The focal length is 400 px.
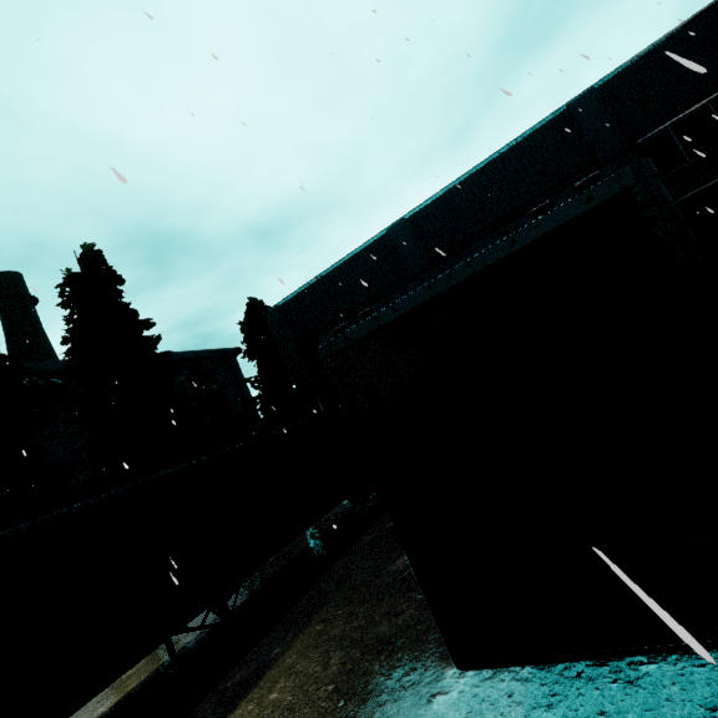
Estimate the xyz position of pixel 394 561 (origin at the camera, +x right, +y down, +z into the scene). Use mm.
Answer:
(734, 4152, 8265)

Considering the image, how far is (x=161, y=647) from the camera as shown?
9595mm

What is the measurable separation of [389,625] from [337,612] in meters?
1.57

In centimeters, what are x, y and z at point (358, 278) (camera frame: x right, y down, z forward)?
(-3, -387, 1890)

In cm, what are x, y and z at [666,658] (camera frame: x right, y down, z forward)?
(266, 258, 342)

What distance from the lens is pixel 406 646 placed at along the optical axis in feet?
17.3

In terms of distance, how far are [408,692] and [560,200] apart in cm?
514

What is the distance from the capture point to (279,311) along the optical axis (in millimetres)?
21003

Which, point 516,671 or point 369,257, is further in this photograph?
point 369,257

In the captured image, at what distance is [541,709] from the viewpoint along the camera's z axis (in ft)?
11.5

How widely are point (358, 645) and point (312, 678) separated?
74cm

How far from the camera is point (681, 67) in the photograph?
1274cm

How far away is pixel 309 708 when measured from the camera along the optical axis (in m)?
4.96

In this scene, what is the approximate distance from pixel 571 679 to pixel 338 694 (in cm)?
282

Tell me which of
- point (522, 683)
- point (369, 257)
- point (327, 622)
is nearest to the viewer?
point (522, 683)

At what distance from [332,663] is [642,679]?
3.96 m

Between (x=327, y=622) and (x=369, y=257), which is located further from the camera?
(x=369, y=257)

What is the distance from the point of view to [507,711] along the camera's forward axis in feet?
12.0

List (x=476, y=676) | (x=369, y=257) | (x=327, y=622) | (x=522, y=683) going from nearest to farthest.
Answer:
1. (x=522, y=683)
2. (x=476, y=676)
3. (x=327, y=622)
4. (x=369, y=257)

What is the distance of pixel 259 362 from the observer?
23543 mm

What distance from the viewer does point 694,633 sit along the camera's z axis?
2130mm

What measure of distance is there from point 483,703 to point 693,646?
416cm
